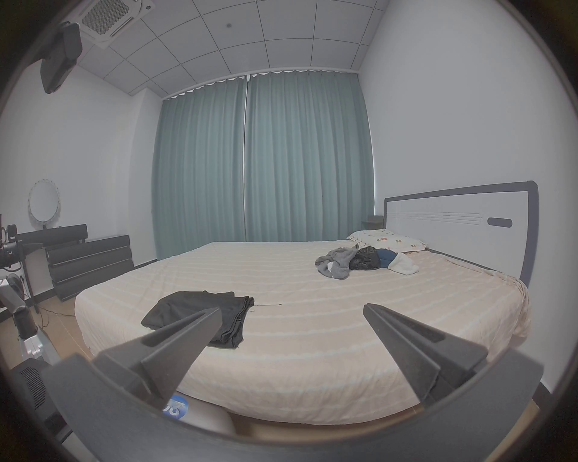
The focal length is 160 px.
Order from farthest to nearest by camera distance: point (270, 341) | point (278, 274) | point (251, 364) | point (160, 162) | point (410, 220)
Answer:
point (160, 162) → point (410, 220) → point (278, 274) → point (270, 341) → point (251, 364)

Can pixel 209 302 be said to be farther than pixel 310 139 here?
No

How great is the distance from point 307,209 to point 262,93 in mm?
1775

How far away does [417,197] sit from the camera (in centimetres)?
104.7

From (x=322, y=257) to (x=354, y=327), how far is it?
50.7 centimetres

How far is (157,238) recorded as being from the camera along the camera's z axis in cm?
206.2

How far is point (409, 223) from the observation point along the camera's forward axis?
1.163 meters

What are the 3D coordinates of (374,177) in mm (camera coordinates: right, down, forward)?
(1108, -697, 1811)

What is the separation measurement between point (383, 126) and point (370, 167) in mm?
540

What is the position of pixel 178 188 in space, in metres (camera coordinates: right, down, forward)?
(-1.629, -0.629, 1.956)

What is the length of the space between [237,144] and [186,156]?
2.696 ft

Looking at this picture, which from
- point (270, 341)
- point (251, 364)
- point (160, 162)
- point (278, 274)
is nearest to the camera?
point (251, 364)

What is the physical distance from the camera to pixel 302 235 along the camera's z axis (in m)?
1.962

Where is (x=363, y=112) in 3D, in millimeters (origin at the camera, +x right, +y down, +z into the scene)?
(1033, -1650, 1705)

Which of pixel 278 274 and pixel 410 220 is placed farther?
pixel 410 220

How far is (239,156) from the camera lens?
186.1cm

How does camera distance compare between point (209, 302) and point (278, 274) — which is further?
point (278, 274)

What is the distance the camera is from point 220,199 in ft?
6.367

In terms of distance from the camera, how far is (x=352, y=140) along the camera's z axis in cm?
177.6

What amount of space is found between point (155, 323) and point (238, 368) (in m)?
0.289

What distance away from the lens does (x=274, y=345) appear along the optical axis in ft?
1.026

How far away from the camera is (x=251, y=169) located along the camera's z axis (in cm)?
188.1

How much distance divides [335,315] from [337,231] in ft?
5.305
